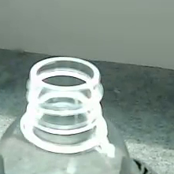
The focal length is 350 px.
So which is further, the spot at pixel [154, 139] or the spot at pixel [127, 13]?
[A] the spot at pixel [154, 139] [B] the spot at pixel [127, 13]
[B] the spot at pixel [127, 13]
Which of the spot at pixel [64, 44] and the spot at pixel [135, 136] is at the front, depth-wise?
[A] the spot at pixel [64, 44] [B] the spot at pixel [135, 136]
[B] the spot at pixel [135, 136]
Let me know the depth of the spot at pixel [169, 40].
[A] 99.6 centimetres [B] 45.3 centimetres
[B] 45.3 centimetres
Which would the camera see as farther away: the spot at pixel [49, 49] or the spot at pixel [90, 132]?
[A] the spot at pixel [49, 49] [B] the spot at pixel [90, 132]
[A] the spot at pixel [49, 49]
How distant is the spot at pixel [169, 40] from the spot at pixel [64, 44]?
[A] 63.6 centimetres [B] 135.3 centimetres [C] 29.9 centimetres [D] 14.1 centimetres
[D] 14.1 centimetres
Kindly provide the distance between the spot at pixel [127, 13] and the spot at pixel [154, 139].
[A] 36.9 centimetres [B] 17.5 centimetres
[B] 17.5 centimetres
